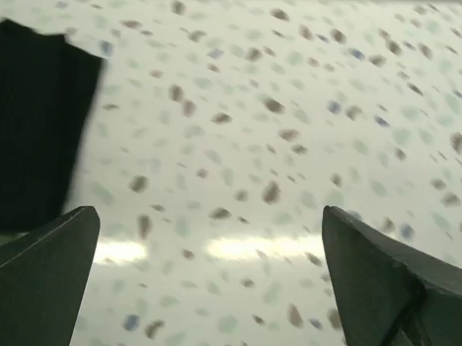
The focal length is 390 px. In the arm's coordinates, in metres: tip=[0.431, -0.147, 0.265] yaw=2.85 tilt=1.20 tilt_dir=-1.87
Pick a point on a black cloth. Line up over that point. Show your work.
Black cloth: at (0, 95)
Where the gripper would land: (208, 264)
Offset right in the picture ~ -0.221 m
Offset up in the picture ~ 0.165 m
Picture right, in the arm's axes = (cos(yaw), sin(yaw)) = (cos(2.85), sin(2.85)) = (-0.958, 0.287)
Picture up, in the arm's axes = (-sin(yaw), cos(yaw)) = (-0.287, -0.958)
Move = offset right * picture right + offset up * picture up = -0.221 * (-0.958, 0.287) + 0.165 * (-0.287, -0.958) = (0.164, -0.221) m
New position = tip + move = (0.431, -0.147) + (0.164, -0.221) = (0.595, -0.368) m
Length of the move = sqrt(0.164**2 + (-0.221)**2) = 0.275 m
Already lined up (within 0.02 m)? 0.275 >= 0.02, so no
